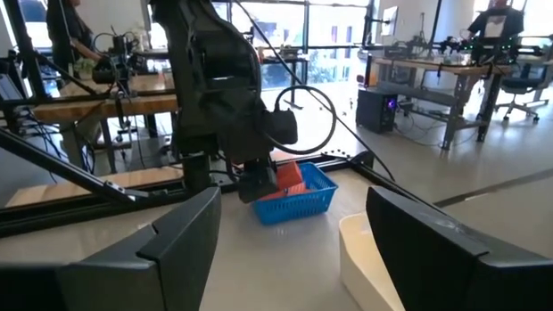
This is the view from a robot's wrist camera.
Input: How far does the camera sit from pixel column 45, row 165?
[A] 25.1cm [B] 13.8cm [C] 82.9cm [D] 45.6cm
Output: [D] 45.6cm
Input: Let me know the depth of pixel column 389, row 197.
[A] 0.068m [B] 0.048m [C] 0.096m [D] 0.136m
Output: [C] 0.096m
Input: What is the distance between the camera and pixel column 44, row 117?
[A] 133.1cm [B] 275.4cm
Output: [A] 133.1cm
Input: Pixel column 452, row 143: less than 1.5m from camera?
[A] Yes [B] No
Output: [B] No
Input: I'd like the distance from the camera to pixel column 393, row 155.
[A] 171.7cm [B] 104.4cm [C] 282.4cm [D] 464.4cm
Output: [C] 282.4cm
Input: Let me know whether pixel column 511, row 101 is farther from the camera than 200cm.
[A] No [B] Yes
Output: [B] Yes
